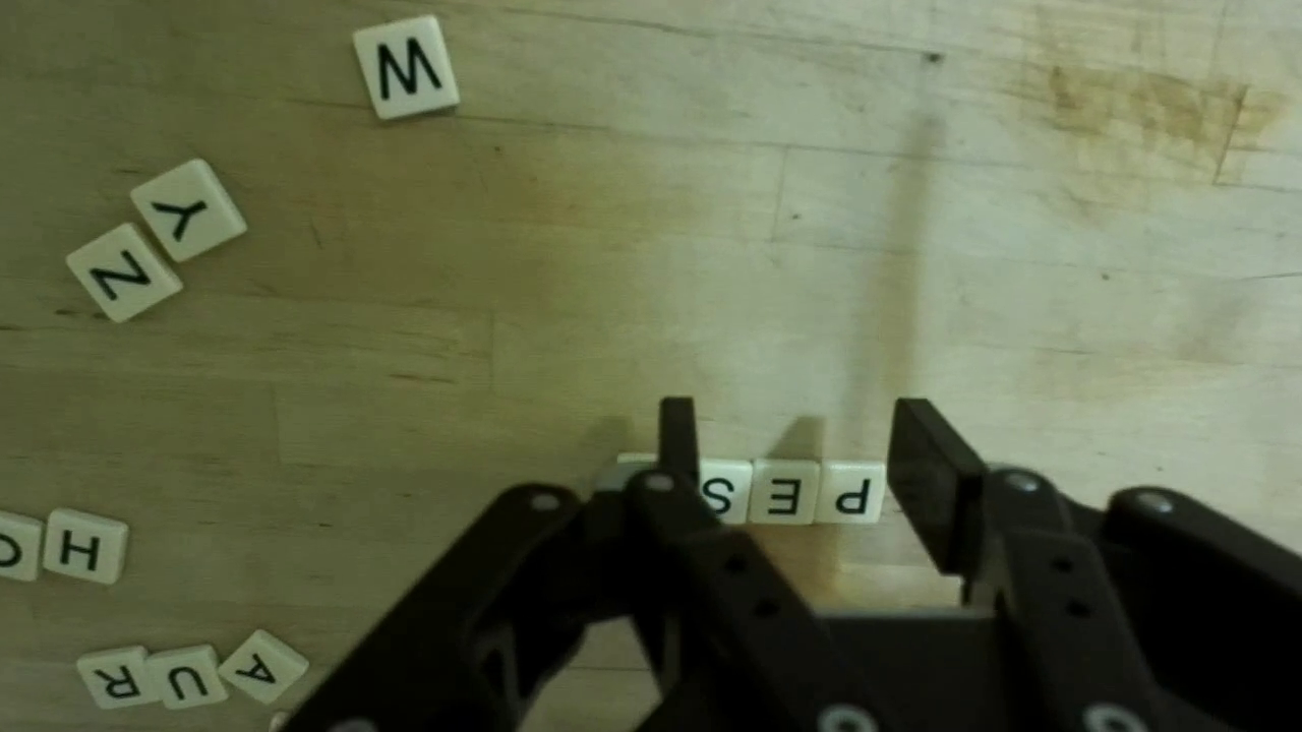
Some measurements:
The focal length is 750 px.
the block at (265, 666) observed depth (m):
0.220
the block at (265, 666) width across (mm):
19
